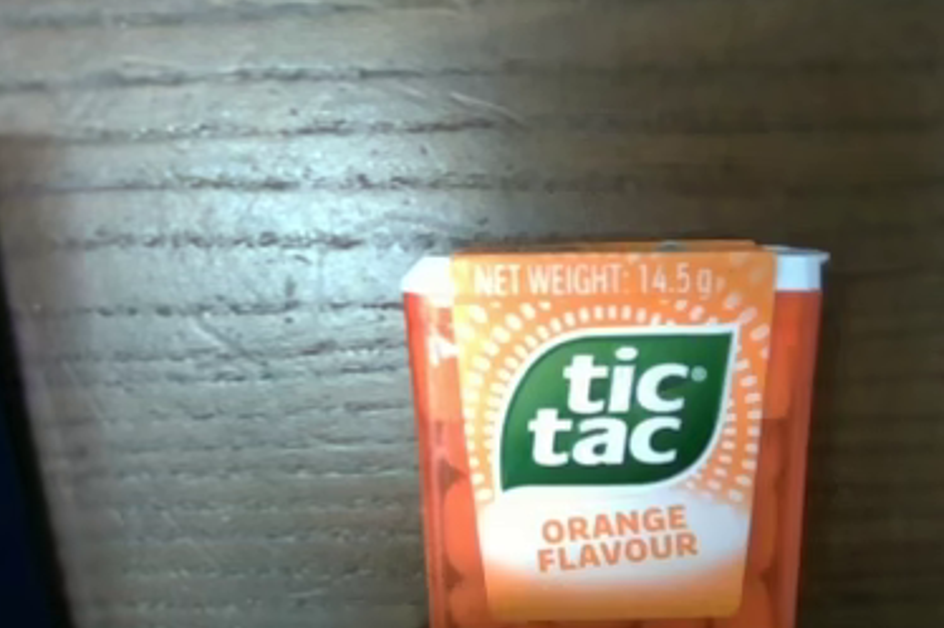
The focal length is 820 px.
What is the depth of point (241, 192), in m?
0.083
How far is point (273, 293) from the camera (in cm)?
8.5
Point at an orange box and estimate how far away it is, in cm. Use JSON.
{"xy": [614, 356], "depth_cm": 7.2}
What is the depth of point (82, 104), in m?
0.081
